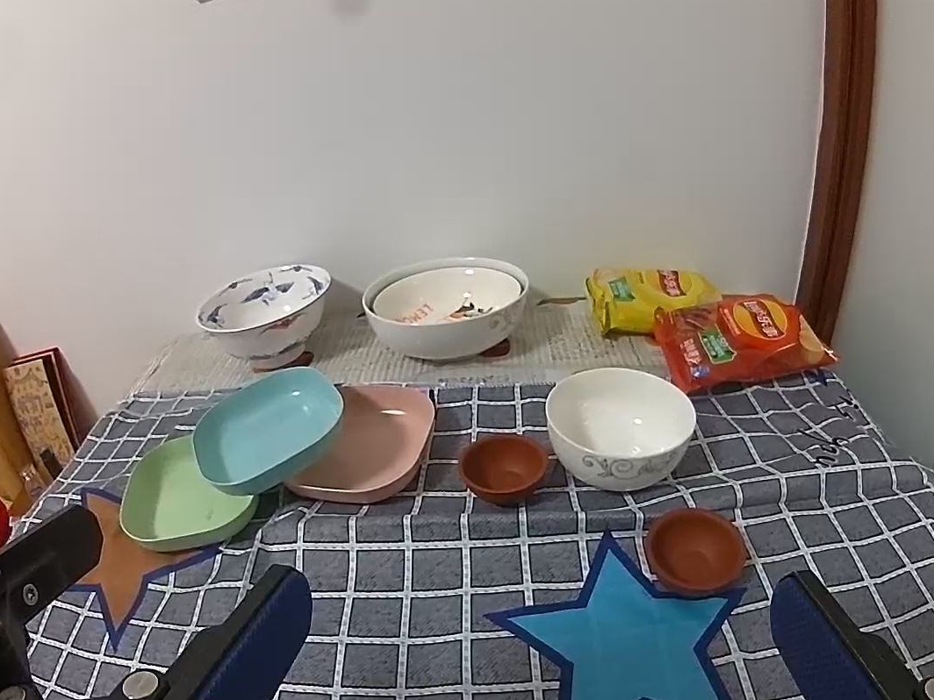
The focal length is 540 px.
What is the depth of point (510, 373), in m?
0.567
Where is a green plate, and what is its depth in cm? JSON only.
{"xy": [172, 510], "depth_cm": 40.9}
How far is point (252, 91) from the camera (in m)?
0.527
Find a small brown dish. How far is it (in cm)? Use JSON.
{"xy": [694, 546], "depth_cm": 37.8}
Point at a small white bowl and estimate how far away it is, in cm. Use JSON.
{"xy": [621, 426], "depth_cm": 47.4}
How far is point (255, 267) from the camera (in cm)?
66.3
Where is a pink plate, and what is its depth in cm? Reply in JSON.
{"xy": [387, 423], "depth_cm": 50.4}
